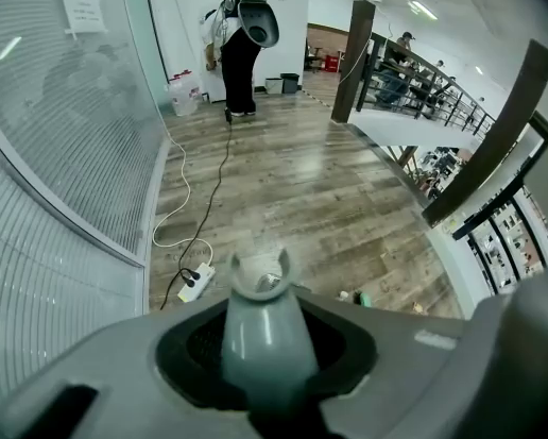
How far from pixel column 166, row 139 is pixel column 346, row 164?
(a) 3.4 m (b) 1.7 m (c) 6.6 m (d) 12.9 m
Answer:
(b) 1.7 m
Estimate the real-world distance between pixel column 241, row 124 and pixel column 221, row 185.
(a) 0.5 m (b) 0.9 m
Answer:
(b) 0.9 m
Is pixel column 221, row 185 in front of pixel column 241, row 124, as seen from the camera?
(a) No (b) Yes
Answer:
(b) Yes
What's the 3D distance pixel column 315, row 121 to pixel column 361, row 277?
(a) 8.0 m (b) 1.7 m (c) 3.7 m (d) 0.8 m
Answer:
(b) 1.7 m
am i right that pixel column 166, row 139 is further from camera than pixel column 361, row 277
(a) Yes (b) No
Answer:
(a) Yes
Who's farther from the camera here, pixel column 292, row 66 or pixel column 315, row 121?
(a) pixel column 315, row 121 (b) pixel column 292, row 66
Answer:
(b) pixel column 292, row 66
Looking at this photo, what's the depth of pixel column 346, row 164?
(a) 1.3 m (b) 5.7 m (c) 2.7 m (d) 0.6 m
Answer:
(a) 1.3 m
